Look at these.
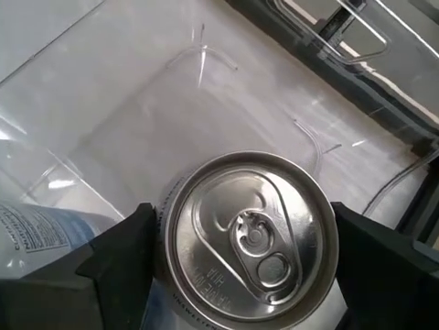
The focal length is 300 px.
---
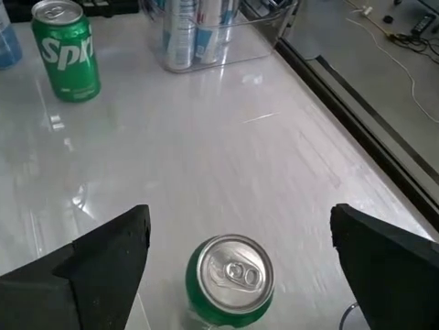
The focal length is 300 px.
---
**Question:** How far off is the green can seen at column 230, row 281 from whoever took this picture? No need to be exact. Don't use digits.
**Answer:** twenty centimetres

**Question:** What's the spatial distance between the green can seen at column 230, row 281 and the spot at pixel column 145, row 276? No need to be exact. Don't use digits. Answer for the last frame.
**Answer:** fourteen centimetres

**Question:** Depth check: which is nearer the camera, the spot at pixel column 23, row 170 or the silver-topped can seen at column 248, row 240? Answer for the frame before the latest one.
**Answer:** the silver-topped can seen at column 248, row 240

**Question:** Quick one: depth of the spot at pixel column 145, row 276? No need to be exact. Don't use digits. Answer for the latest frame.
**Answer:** thirty-one centimetres

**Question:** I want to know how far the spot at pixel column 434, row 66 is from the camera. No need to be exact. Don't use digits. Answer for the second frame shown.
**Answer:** two hundred fifty-nine centimetres

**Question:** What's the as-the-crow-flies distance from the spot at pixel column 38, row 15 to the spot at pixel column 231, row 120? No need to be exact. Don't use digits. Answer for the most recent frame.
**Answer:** twenty-eight centimetres

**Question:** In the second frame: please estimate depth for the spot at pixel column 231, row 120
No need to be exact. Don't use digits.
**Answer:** forty-six centimetres

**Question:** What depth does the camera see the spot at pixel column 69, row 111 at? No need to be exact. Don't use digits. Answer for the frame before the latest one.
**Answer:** twenty-one centimetres

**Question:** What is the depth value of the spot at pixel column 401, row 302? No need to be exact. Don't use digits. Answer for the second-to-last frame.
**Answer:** six centimetres

